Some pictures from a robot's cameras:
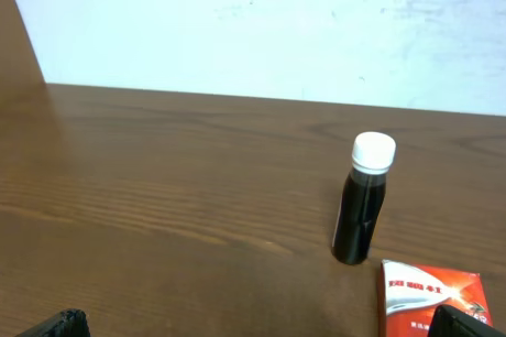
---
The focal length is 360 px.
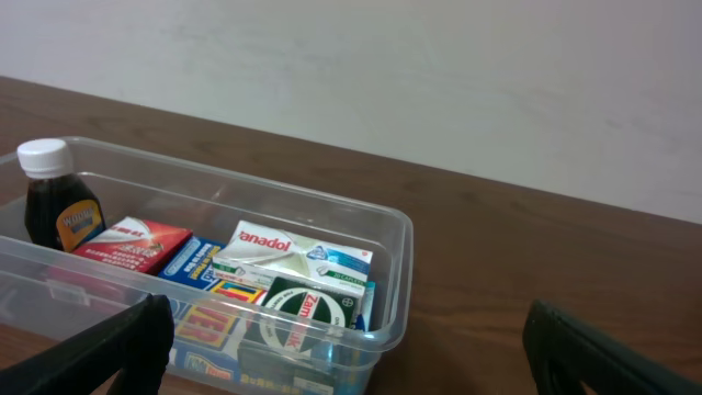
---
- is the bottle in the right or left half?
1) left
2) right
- 1
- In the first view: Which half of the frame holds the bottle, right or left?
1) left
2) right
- 2
